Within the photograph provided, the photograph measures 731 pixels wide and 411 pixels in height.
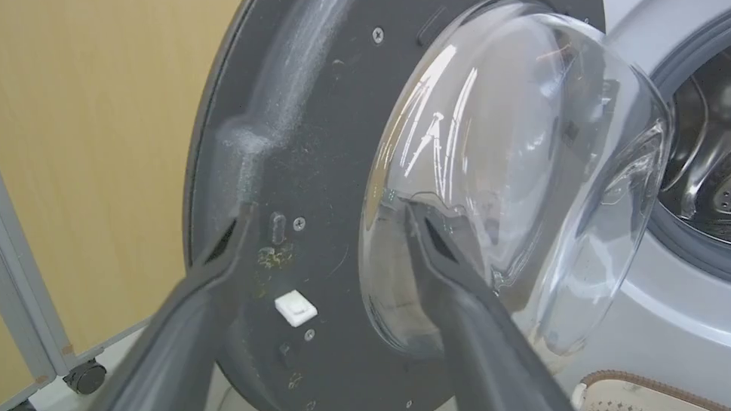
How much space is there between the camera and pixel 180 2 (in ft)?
2.134

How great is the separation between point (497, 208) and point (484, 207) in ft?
0.038

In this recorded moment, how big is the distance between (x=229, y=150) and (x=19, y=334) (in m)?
0.692

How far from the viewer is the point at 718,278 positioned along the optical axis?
0.474m

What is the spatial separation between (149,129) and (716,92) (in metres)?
1.052

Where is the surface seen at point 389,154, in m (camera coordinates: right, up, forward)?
(0.013, 0.027, 0.203)

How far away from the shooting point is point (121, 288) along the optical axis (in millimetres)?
691

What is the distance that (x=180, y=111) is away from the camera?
27.62 inches

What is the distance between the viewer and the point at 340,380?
0.748 feet

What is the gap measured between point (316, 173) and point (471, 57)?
11.4cm

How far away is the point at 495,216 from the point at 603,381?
0.458m

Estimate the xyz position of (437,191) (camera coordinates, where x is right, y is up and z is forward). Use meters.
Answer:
(0.041, 0.008, 0.212)

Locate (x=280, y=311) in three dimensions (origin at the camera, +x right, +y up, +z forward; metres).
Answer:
(-0.043, -0.054, 0.187)

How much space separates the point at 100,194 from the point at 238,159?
616 mm

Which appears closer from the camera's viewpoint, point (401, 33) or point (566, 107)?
point (401, 33)

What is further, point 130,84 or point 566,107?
point 130,84

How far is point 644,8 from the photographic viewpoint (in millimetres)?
413

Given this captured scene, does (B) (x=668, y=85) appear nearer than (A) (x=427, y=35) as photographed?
No

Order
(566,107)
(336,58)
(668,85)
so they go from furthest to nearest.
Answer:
(668,85), (566,107), (336,58)

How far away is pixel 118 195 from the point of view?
645mm

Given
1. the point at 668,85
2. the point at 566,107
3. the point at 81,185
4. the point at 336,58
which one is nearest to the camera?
the point at 336,58

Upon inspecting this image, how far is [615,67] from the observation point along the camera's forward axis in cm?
25.2

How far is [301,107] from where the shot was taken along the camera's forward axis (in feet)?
0.548
